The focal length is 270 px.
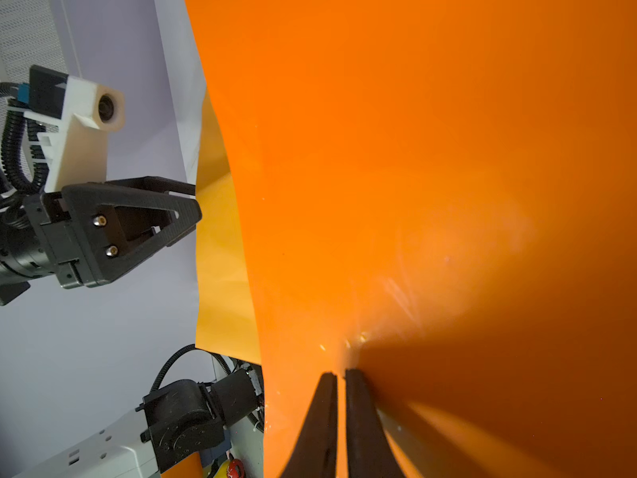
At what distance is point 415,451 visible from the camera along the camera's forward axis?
0.263ft

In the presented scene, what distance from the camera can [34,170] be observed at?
0.758 ft

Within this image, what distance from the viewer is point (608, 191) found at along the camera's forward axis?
1.65 inches

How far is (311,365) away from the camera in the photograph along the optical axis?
0.356 feet

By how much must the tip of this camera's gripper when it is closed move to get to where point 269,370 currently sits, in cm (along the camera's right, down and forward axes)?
(-2.9, 0.9, 3.2)

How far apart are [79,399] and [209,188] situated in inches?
25.15

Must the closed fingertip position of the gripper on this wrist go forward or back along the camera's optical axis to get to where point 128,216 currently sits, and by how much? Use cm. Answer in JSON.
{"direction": "forward", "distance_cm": 12.8}

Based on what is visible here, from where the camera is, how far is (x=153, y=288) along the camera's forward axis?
1.997 ft

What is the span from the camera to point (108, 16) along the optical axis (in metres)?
0.463

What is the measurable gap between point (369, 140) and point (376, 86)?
0.040 ft

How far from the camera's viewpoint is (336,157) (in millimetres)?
81

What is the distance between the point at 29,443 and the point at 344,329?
31.45 inches

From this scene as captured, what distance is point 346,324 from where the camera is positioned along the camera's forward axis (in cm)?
9.4

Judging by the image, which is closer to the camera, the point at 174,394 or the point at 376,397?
the point at 376,397

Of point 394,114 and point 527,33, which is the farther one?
point 394,114

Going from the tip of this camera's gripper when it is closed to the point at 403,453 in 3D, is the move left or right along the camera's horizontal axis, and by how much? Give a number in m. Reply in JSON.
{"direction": "right", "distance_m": 0.019}

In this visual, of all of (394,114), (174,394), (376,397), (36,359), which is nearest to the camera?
(394,114)

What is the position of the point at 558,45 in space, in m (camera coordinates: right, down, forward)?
(0.041, -0.031, 0.042)

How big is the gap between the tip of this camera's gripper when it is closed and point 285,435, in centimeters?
5.2

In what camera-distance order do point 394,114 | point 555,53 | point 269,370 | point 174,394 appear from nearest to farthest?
point 555,53
point 394,114
point 269,370
point 174,394

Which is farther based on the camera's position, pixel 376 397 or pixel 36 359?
pixel 36 359

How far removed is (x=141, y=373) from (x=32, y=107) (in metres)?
0.602

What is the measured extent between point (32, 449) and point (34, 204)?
657 millimetres

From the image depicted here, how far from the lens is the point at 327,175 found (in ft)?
0.279

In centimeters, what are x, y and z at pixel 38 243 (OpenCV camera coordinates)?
(-21.0, 0.3, 22.2)

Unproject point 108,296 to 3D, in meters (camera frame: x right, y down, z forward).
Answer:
(-0.408, 0.104, 0.566)

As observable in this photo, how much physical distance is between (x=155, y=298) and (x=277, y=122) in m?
0.643
